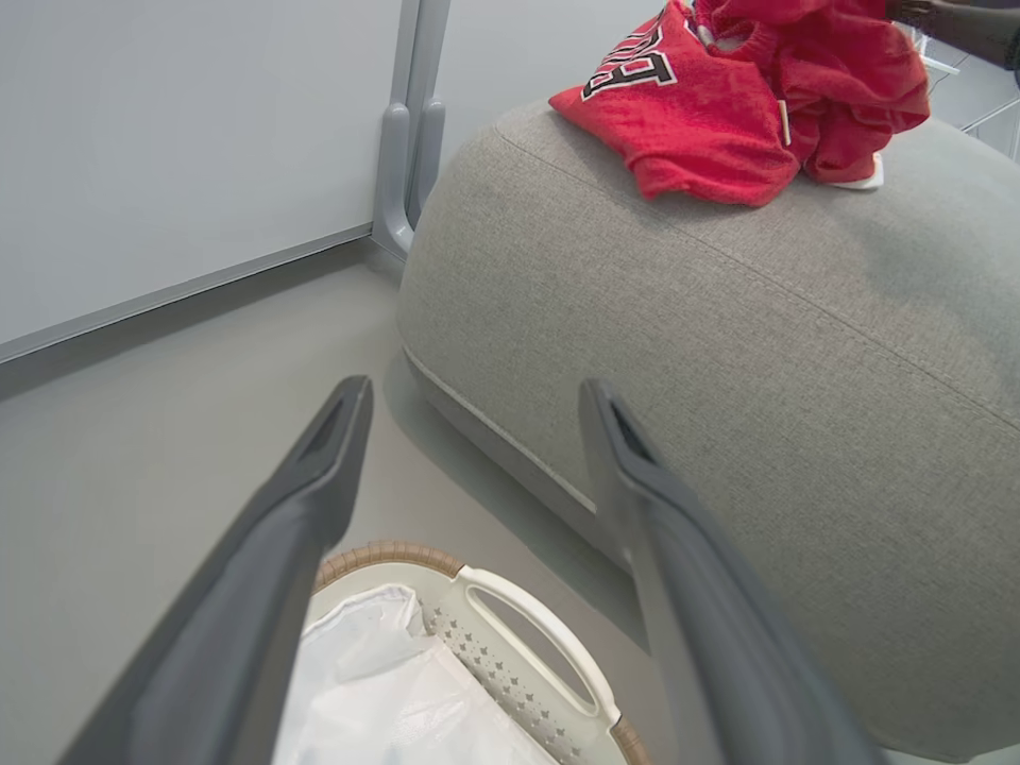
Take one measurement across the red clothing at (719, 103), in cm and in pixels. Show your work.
Physical size ≈ 22.9 cm
Endpoints: (550, 103), (927, 103)
Size in pixels = 927 - 550 = 377 px
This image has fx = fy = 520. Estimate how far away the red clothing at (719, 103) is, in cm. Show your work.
Distance from the camera = focal length · physical size / size in pixels = 520 · 22.9 / 377 = 31.6 cm
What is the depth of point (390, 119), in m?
0.630
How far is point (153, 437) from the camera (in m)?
0.492
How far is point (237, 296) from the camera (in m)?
0.660
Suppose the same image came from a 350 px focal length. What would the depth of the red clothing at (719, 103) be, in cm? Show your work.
Distance from the camera = focal length · physical size / size in pixels = 350 · 22.9 / 377 = 21.3 cm
